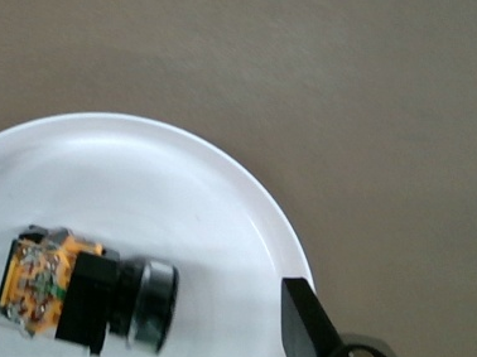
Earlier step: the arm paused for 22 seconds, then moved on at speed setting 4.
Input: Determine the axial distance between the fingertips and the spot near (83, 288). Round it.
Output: About 0.02m
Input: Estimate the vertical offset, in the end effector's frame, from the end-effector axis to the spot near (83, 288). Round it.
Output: Down 0.01m
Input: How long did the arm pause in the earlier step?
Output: 22 seconds
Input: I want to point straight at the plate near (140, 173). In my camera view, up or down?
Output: Up
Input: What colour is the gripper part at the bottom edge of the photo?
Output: The gripper part is black.
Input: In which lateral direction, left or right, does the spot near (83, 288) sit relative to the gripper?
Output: Left
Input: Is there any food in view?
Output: No, there is no food in view.
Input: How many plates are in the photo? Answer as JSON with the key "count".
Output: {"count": 1}
